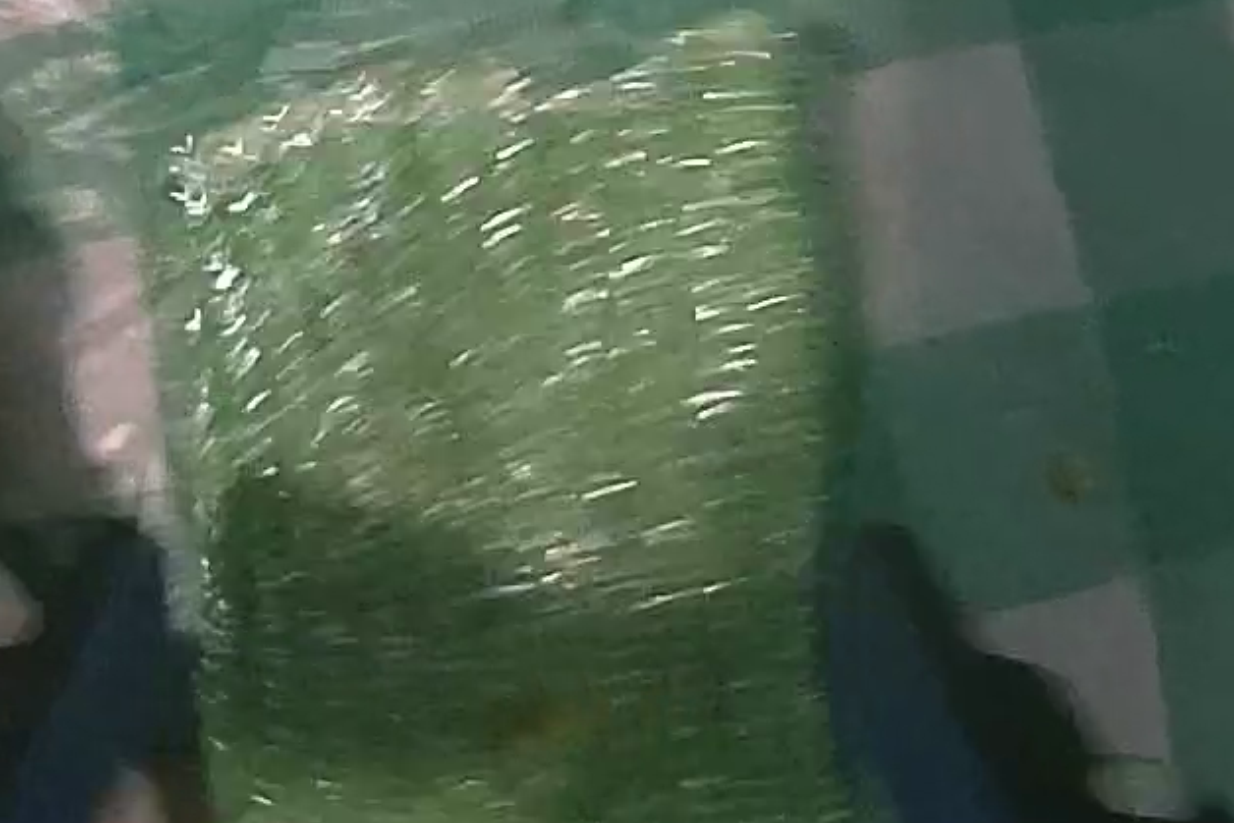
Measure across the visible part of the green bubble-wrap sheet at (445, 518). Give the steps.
True size: about 7.6 cm
Edges: (201, 544), (829, 478)
Size in the image = sqrt((829 - 201)^2 + (544 - 478)^2) = 631 px
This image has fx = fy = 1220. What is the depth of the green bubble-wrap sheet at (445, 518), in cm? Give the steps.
Distance = focal length * true size / size in the image = 1220 * 7.6 / 631 = 14.7 cm
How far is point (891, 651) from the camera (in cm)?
9.3
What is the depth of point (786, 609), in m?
0.134
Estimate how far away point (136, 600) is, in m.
0.099
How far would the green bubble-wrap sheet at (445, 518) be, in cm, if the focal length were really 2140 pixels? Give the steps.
Distance = focal length * true size / size in the image = 2140 * 7.6 / 631 = 25.8 cm
